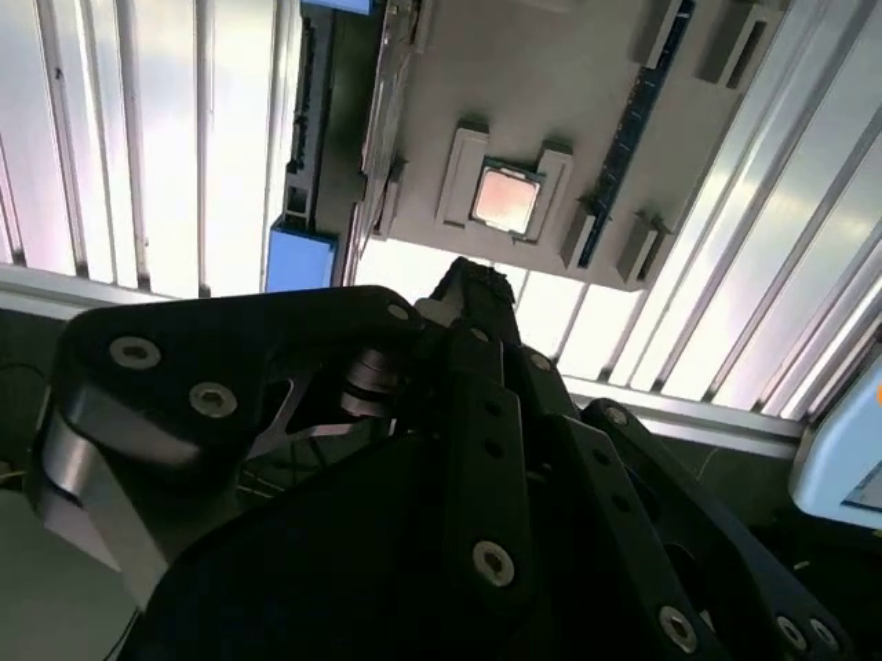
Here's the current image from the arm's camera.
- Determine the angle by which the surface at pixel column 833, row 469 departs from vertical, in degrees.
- 87 deg
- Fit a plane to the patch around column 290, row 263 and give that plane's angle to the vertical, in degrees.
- 88 deg
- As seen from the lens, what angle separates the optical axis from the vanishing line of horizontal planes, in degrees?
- 58 deg
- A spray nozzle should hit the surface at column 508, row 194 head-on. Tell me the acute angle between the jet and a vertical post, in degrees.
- 10 deg
